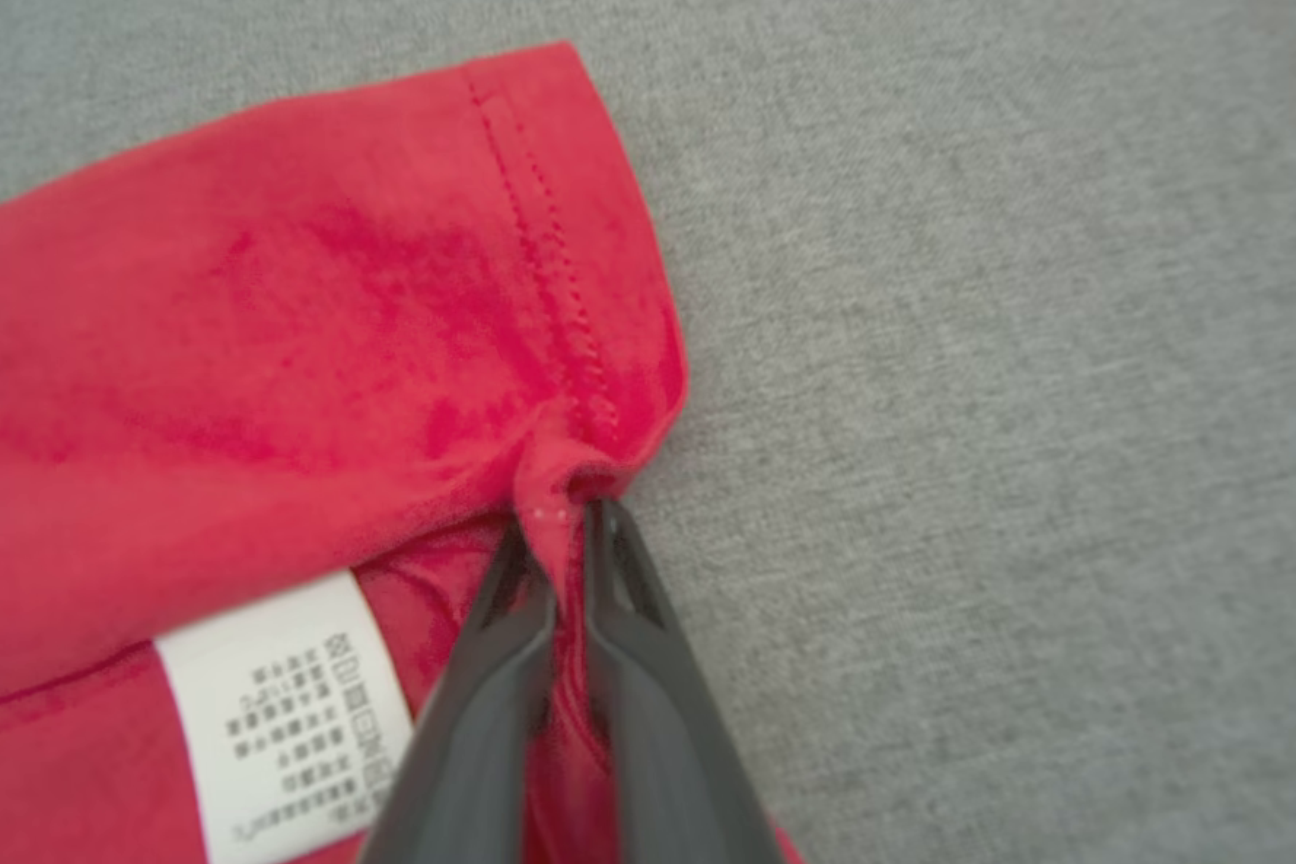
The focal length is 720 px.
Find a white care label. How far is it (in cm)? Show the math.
Position in the image: (283, 729)
Endpoints: (243, 608), (329, 844)
Size in pixels = √((329 - 243)² + (844 - 608)²) = 251 px
Real size ≈ 3.1 cm
Distance = focal length × real size / size in pixels = 720 × 3.1 / 251 = 8.9 cm
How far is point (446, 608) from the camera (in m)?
0.09
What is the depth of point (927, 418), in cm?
9.6
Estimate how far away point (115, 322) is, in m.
0.11
